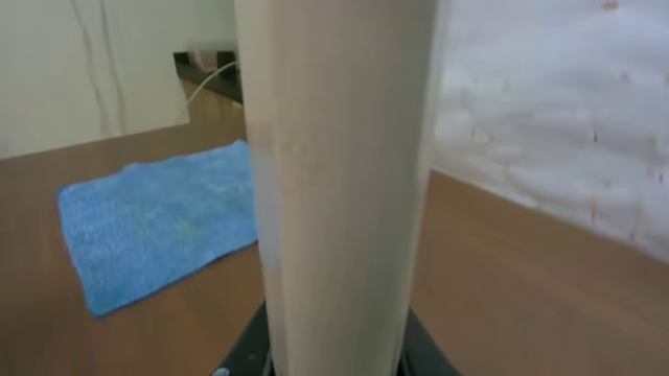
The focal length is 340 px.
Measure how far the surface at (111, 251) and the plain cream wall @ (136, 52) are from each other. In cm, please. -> Approximately 117 centimeters.
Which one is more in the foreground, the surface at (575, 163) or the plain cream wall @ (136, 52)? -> The surface at (575, 163).
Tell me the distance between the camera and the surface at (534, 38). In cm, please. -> Approximately 41 centimeters.
